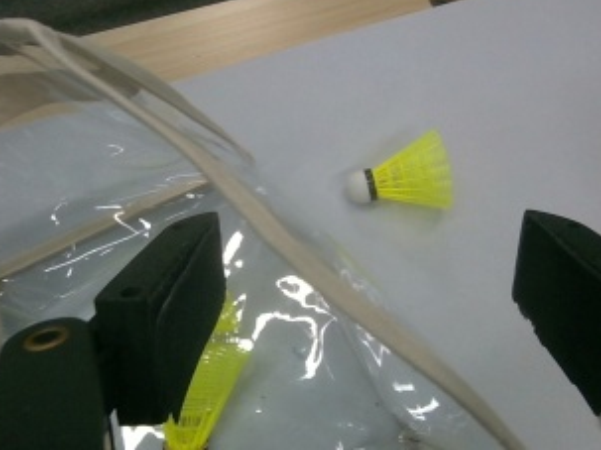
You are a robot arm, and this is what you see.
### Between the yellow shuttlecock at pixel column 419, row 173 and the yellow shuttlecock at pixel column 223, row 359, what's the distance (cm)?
19.4 centimetres

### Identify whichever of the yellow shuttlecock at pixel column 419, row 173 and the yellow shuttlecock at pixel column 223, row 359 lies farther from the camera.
the yellow shuttlecock at pixel column 419, row 173

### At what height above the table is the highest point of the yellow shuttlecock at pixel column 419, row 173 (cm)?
5.5 centimetres

